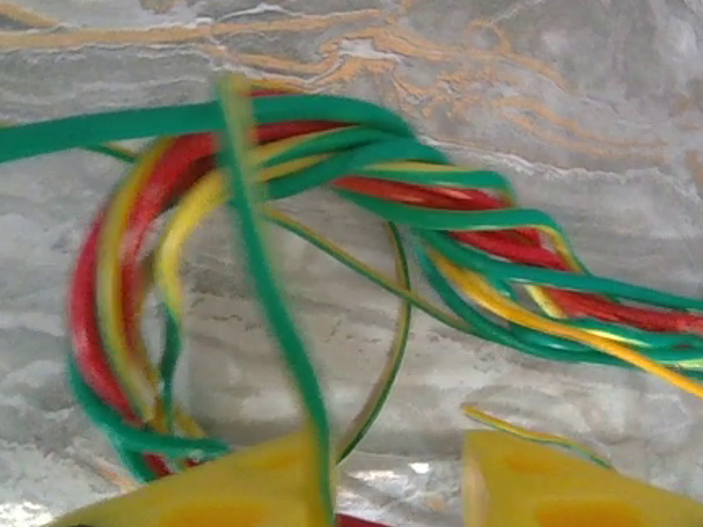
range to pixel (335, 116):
0.107 m
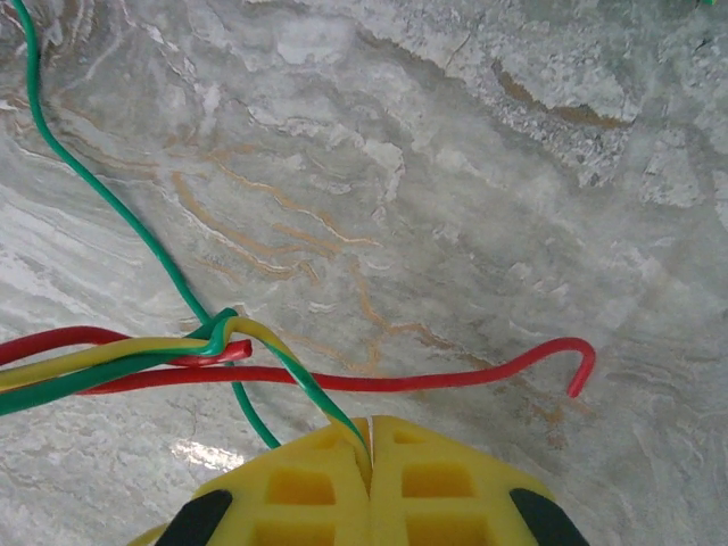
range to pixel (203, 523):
0.057 m
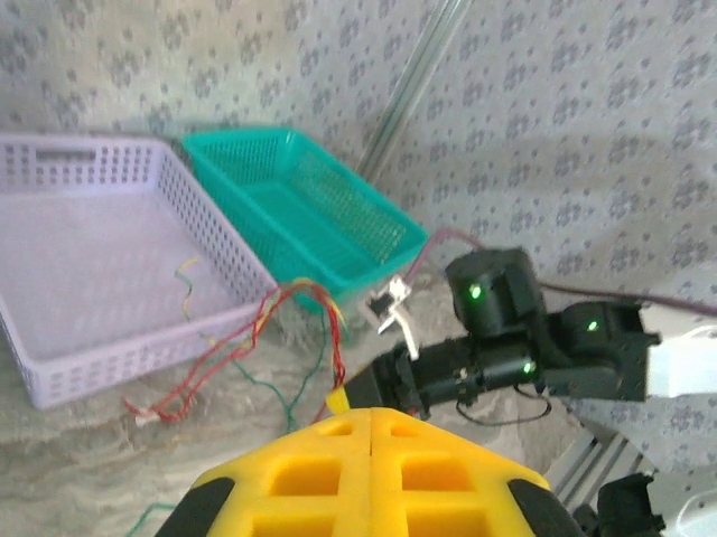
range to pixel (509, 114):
0.801 m
